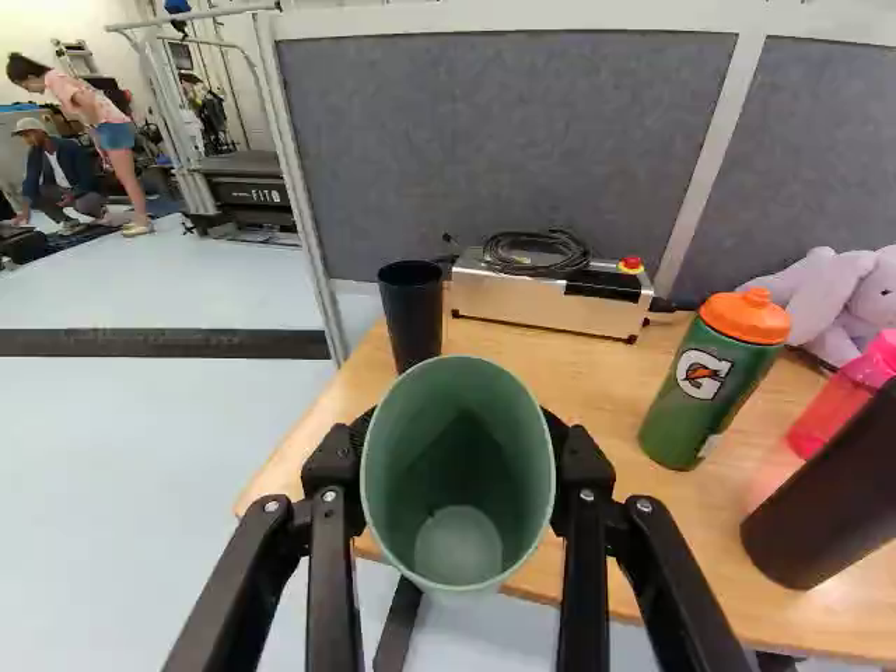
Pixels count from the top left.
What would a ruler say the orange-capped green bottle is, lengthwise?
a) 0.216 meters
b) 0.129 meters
a)
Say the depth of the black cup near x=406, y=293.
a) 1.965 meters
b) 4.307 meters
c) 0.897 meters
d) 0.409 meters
d)
